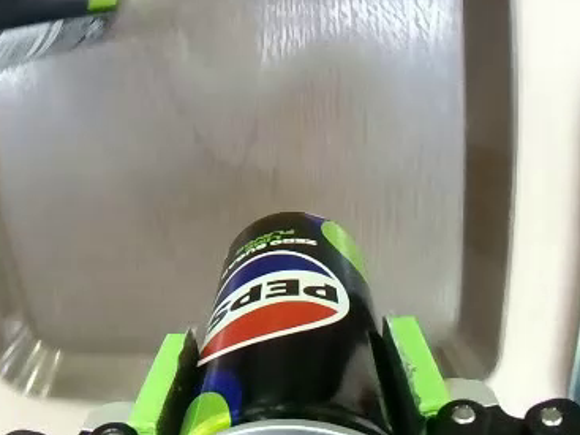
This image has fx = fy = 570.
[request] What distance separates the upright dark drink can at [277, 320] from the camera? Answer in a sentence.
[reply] The camera is separated from the upright dark drink can at [277, 320] by 12.5 centimetres.
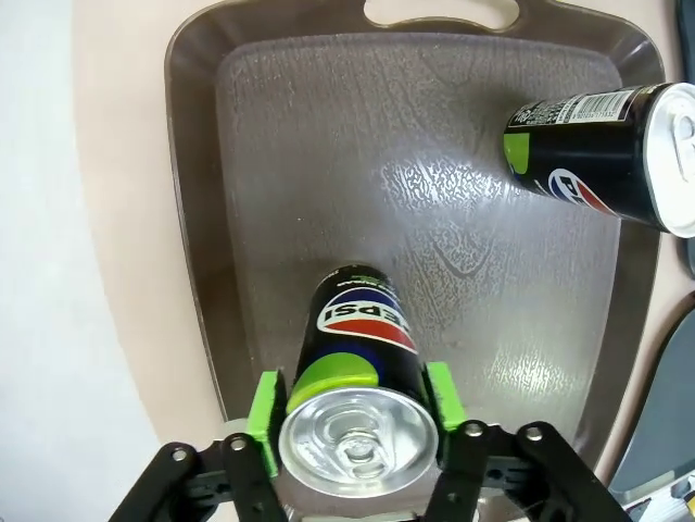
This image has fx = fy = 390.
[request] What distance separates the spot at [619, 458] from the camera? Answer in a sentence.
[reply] The camera is separated from the spot at [619, 458] by 30.8 centimetres.
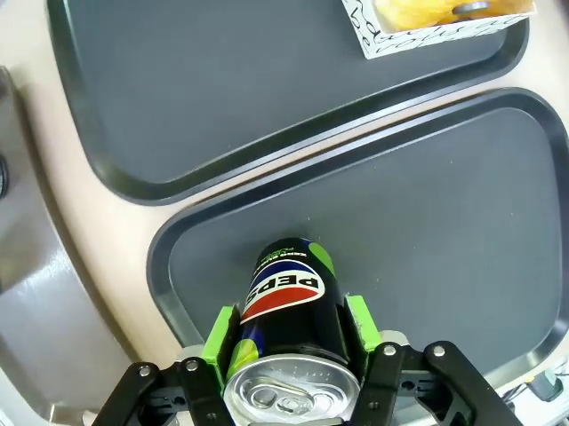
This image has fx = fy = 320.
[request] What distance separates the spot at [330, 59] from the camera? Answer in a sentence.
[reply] The camera is separated from the spot at [330, 59] by 18.2 centimetres.
